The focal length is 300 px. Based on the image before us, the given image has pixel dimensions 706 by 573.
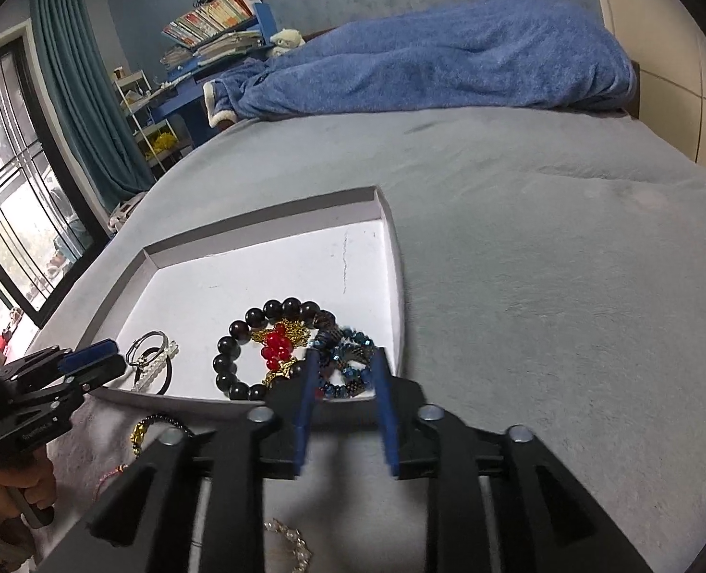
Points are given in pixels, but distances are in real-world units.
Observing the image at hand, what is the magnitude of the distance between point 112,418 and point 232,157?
2.129ft

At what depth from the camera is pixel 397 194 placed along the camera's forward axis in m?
0.312

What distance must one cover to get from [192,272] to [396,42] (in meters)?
0.959

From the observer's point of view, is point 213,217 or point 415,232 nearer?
point 415,232

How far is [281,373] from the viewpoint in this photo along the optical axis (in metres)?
0.171

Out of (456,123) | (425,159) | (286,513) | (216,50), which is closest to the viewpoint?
(286,513)

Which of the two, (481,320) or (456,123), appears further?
(456,123)

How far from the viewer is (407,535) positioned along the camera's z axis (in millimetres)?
96

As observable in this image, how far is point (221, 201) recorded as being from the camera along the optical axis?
43.3cm

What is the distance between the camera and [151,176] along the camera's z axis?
66.11 inches

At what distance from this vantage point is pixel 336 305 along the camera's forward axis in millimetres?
207

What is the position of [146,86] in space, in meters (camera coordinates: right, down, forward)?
(-1.512, -1.494, 1.390)

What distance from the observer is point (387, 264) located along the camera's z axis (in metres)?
0.222

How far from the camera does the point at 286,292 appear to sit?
0.229 m

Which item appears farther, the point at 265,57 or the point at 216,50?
the point at 265,57

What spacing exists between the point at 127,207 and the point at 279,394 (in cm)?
192.5

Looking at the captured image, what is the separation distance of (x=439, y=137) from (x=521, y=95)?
40.5cm

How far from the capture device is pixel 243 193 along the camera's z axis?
1.412ft

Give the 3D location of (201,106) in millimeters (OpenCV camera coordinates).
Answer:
(-1009, -1221, 1524)

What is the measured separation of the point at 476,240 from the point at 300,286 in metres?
0.149

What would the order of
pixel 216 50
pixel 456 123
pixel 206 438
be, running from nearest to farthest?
pixel 206 438 < pixel 456 123 < pixel 216 50

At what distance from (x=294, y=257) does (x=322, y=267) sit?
3.4cm

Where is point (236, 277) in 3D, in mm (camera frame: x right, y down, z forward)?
(-108, -8, 261)
